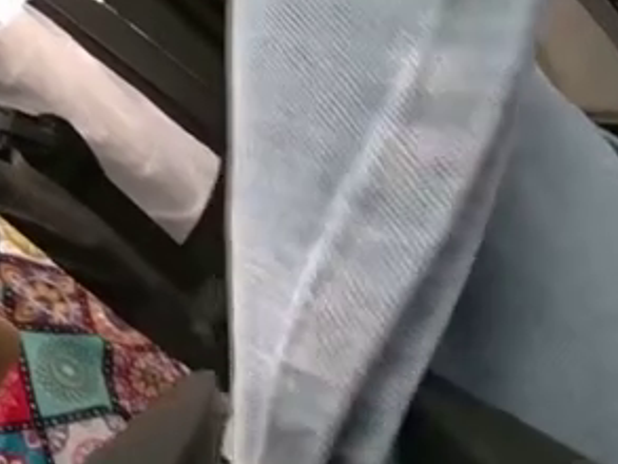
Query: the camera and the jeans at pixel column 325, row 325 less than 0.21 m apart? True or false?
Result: True.
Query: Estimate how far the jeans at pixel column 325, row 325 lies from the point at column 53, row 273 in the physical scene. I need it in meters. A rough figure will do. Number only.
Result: 2.16
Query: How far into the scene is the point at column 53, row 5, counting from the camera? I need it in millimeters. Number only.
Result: 2743
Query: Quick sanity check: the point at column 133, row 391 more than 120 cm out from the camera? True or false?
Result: True.
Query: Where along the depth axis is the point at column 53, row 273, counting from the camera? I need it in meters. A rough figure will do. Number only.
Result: 2.09
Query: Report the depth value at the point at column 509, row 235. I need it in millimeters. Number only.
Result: 126
